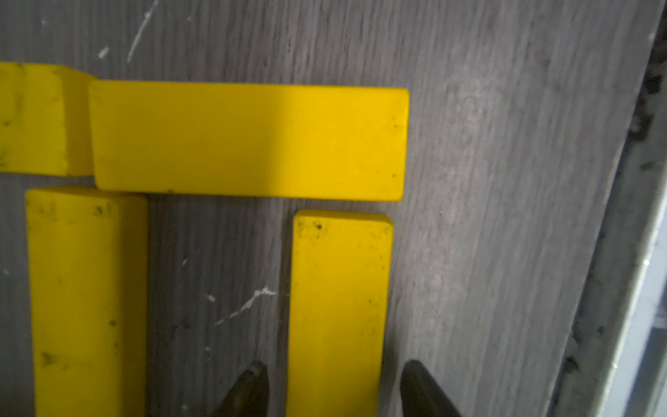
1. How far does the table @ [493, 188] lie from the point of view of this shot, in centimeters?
Around 9.7 cm.
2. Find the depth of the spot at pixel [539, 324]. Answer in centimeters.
Roughly 10.2 cm from the viewpoint.
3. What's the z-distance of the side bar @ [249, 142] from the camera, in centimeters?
Looks like 8.2 cm.
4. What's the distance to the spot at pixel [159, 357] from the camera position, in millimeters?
I'd estimate 106 mm.
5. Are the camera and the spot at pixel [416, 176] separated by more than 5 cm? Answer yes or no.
yes
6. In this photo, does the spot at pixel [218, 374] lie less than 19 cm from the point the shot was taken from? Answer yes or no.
yes
